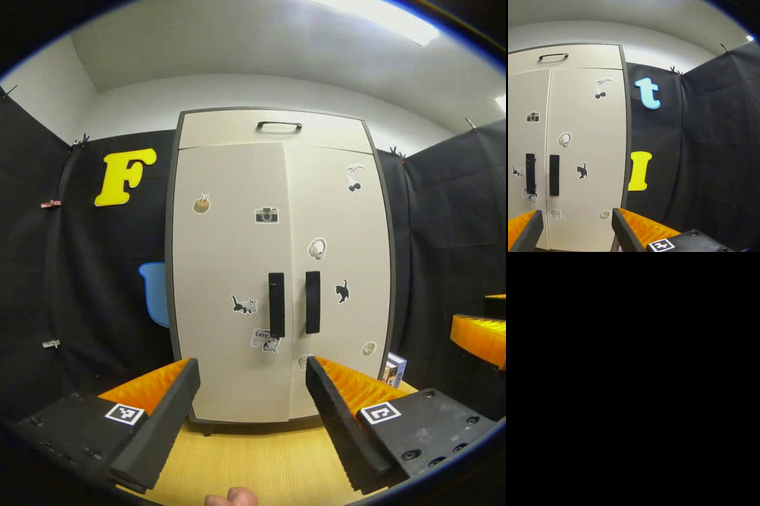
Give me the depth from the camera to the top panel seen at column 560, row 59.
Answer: 48.6 centimeters
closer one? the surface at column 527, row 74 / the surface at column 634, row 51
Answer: the surface at column 527, row 74
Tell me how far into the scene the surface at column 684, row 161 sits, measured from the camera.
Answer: 111.7 centimeters
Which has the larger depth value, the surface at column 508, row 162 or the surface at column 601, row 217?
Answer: the surface at column 601, row 217
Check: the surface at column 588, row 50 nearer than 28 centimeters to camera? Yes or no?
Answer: no
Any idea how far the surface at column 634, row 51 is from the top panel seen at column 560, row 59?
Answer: 104.5 centimeters
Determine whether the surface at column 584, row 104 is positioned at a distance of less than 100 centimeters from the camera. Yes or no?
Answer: yes
